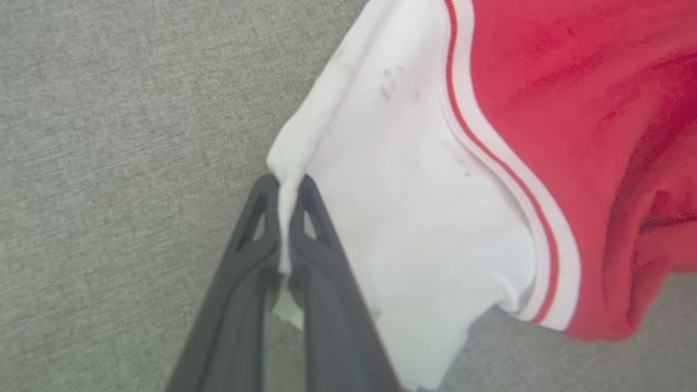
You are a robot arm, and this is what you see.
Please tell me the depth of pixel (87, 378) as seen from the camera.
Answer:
12.8 centimeters
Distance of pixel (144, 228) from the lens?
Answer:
13.9 centimeters
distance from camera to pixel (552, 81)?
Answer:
17.6 centimeters
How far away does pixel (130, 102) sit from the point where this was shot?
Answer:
14.7 centimeters
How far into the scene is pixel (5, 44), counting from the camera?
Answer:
14.3 centimeters
